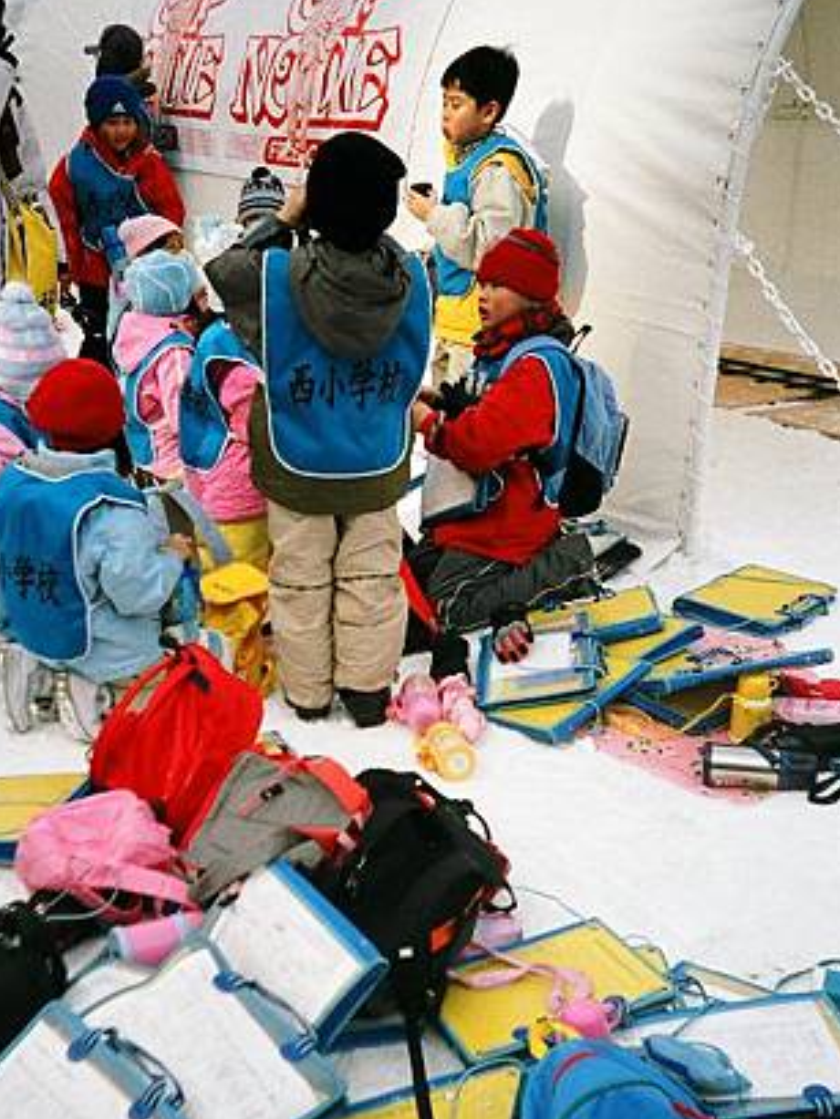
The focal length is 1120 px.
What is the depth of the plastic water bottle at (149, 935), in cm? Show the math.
Endpoints: (109, 945), (202, 919)
Real size ~ 21.1 cm
Size in pixels = sqrt((202 - 109)**2 + (945 - 919)**2) = 97 px
Distance from the camera = focal length * real size / size in pixels = 1120 * 21.1 / 97 = 243.6 cm
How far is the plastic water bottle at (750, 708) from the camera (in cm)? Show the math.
Endpoints: (754, 674), (745, 742)
Real size ~ 20.9 cm
Size in pixels = sqrt((754 - 745)**2 + (742 - 674)**2) = 69 px
Distance from the camera = focal length * real size / size in pixels = 1120 * 20.9 / 69 = 339.2 cm
